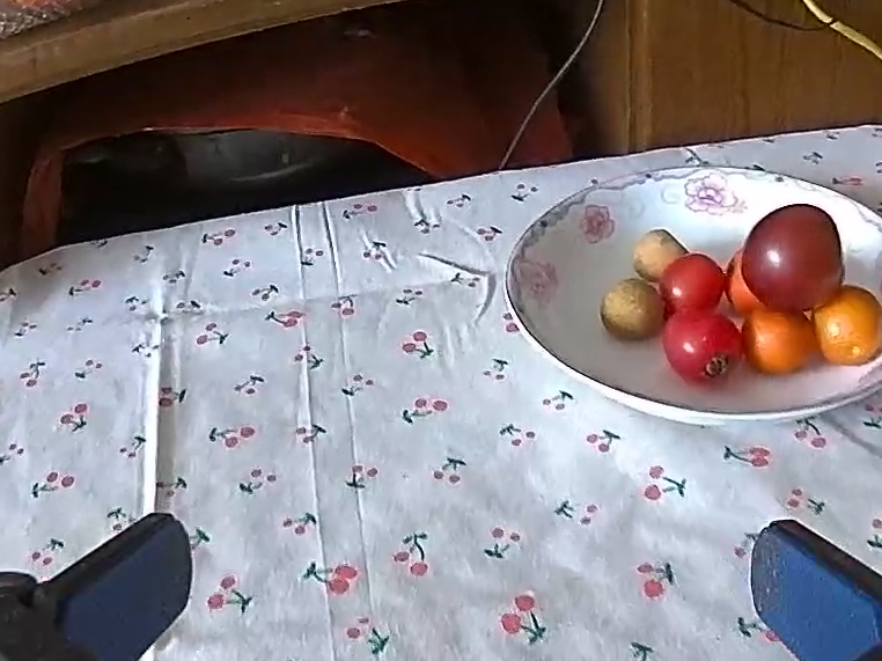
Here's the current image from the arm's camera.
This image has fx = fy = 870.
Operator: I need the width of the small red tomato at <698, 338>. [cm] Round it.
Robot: It's about 3 centimeters across.
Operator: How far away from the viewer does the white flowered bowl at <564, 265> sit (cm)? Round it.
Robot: 39 centimeters.
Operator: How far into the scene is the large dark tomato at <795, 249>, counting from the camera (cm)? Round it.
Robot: Close to 31 centimeters.
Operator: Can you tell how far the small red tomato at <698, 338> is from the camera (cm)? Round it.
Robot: 33 centimeters or so.
